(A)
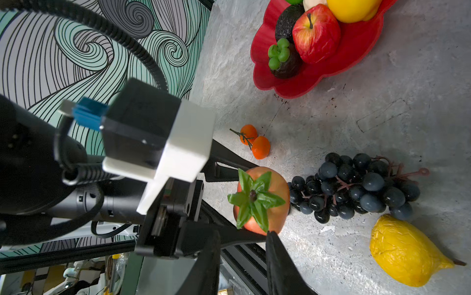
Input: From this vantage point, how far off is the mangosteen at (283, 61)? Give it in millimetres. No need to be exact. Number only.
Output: 292
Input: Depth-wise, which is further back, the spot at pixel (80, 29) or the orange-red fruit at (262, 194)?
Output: spot at pixel (80, 29)
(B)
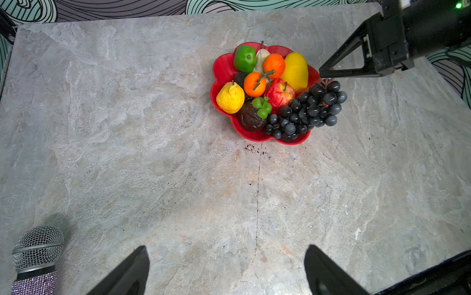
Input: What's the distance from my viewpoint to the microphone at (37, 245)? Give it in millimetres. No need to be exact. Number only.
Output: 216
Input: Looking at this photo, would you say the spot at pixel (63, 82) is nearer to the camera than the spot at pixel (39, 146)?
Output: nope
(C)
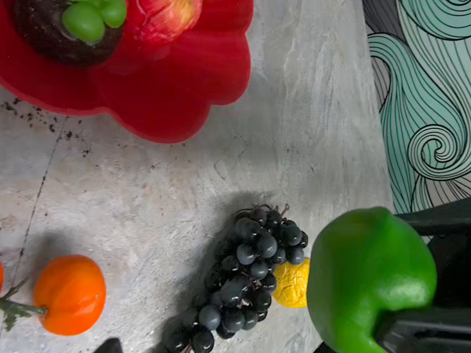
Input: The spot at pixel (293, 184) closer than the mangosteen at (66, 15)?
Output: nope
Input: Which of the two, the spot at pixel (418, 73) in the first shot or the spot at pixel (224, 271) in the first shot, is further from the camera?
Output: spot at pixel (224, 271) in the first shot
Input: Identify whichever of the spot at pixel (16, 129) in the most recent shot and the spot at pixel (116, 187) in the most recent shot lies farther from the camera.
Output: spot at pixel (116, 187) in the most recent shot
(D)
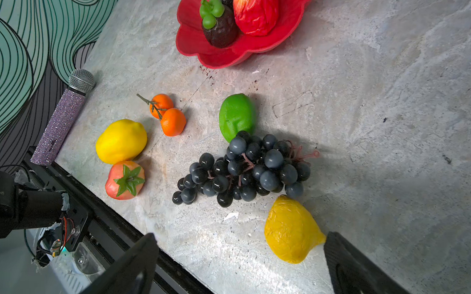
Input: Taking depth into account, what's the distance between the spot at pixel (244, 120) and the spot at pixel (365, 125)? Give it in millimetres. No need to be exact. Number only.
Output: 137
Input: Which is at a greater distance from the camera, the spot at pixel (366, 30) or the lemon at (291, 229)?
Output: spot at pixel (366, 30)
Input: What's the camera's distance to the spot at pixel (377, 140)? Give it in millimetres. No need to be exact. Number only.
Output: 191
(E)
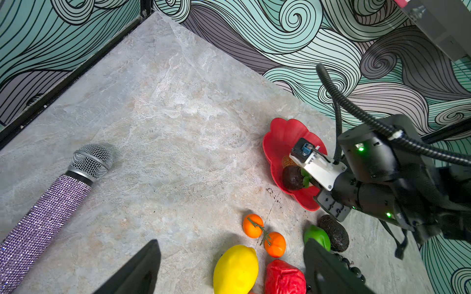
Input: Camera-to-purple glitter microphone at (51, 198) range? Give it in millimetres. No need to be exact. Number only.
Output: 212
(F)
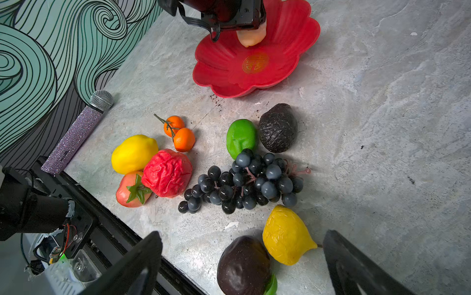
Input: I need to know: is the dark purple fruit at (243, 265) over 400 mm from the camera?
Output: nope
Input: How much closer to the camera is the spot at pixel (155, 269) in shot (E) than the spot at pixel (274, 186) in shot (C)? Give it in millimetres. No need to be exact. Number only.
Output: 305
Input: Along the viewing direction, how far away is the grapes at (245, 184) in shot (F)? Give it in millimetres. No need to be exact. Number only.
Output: 219
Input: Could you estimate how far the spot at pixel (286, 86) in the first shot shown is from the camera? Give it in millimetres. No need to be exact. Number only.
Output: 302
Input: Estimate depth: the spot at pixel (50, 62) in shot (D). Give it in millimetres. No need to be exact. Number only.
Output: 536
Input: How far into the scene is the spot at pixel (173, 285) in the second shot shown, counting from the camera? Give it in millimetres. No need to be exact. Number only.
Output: 261
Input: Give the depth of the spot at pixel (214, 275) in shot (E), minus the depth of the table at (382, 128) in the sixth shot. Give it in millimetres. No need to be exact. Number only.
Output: 41
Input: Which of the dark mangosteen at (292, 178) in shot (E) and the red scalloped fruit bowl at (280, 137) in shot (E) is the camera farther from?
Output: red scalloped fruit bowl
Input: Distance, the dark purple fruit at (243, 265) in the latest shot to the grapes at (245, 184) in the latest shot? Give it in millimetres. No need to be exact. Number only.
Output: 84
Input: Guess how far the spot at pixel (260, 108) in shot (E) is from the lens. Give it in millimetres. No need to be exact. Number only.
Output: 543
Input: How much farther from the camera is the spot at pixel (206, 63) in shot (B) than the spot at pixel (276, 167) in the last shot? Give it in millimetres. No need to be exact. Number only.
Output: 256
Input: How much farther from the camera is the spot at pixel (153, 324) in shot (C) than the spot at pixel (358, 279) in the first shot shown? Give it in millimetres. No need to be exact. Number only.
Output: 62
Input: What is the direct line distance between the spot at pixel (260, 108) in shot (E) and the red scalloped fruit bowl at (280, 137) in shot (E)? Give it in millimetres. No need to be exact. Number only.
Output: 114
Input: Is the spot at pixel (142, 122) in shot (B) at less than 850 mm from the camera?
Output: yep
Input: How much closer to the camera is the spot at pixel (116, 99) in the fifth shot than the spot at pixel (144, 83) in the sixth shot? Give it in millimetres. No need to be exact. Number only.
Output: 144
